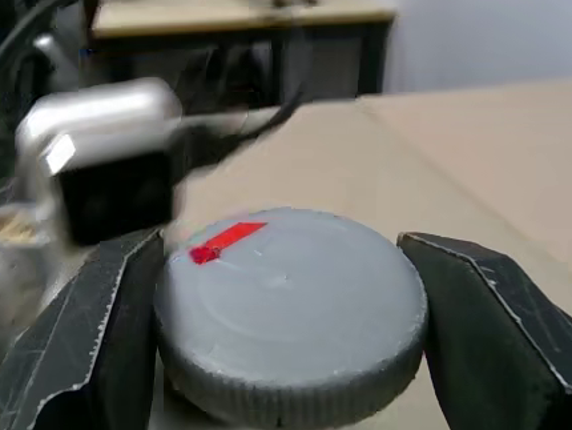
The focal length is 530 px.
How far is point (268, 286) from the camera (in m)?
0.088
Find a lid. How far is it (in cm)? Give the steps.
Pixel: (290, 312)
Edge pixels: (156, 319), (427, 319)
Apparent span = 427 - 156 = 271 px
Actual span ≈ 4.3 cm
Distance from the camera = focal length * actual span / apparent span = 530 * 4.3 / 271 = 8.4 cm
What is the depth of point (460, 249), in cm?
8.5
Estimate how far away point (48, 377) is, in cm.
6.0
